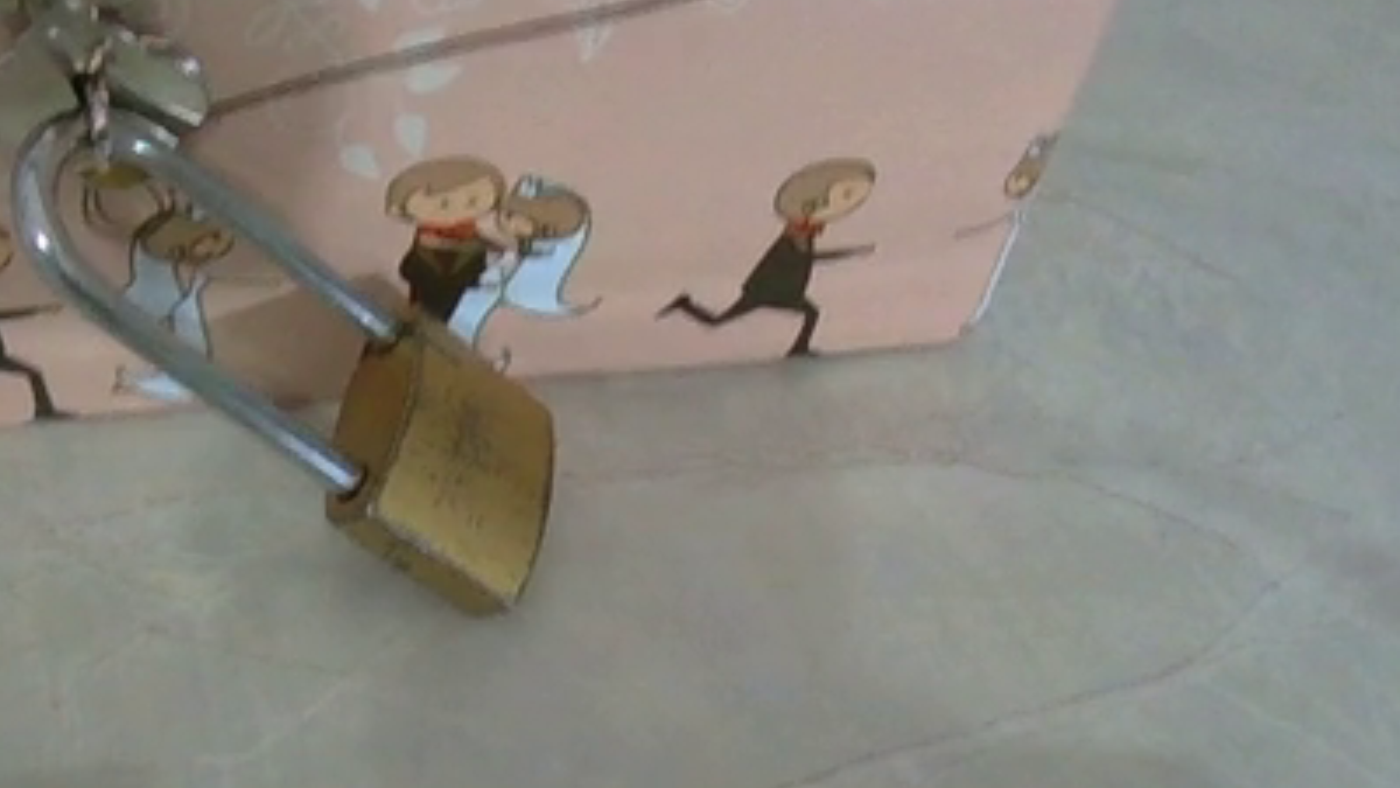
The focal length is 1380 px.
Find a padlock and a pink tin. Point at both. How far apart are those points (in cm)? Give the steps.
Padlock: at (435, 467), depth ≈ 15.9 cm
Pink tin: at (645, 15), depth ≈ 14.6 cm
Offset in the image plane ≈ 5.3 cm
Depth offset = 15.9 - 14.6 = 1.3 cm
Total distance = √(offset in the image plane² + depth offset²) = √(5.3² + 1.3²) = 5.5 cm
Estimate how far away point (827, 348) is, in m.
0.199
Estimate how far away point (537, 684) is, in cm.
16.7
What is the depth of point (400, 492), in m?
0.155
